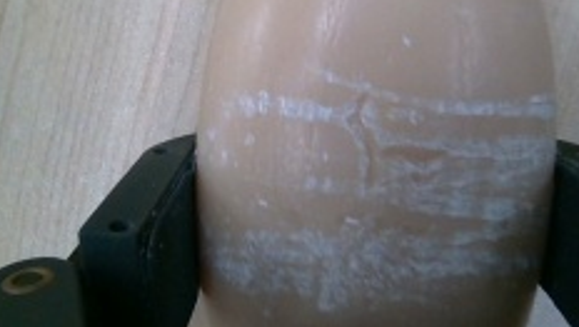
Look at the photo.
Work out how far the point at x=567, y=138 is from the camera's viewpoint.
Options: 2.9 cm | 5.5 cm | 10.3 cm | 1.6 cm
10.3 cm
At what distance from the camera does the soap bar at x=378, y=168 appear?
Options: 6.8 cm | 13.2 cm
6.8 cm
What's the distance to the point at x=565, y=116 from the camera position?
Options: 74.0 cm | 19.8 cm | 38.3 cm | 10.3 cm
10.3 cm
